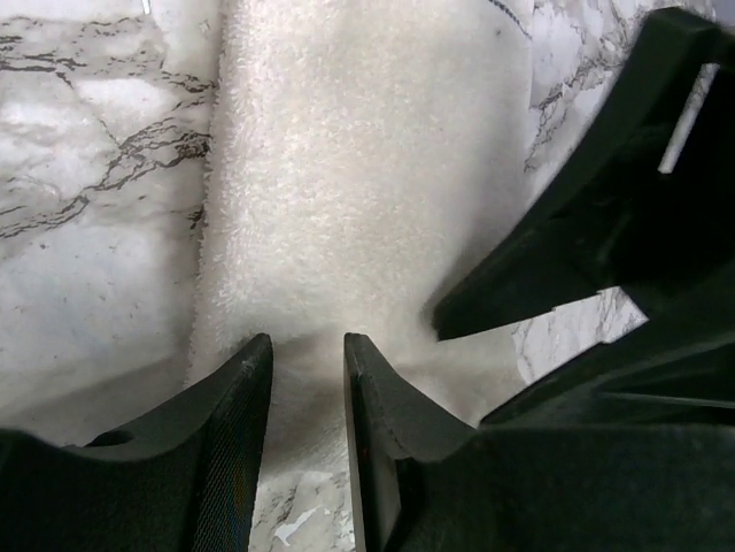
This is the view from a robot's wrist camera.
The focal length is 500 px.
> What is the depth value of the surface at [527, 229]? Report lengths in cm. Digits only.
17.3
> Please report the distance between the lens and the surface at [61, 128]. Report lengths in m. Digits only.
0.112
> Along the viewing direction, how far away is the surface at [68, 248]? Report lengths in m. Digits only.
0.114
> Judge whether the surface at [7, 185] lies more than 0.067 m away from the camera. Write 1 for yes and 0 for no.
1
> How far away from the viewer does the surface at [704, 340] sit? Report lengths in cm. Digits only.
12.6
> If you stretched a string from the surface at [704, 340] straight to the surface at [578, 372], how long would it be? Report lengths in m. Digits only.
0.030
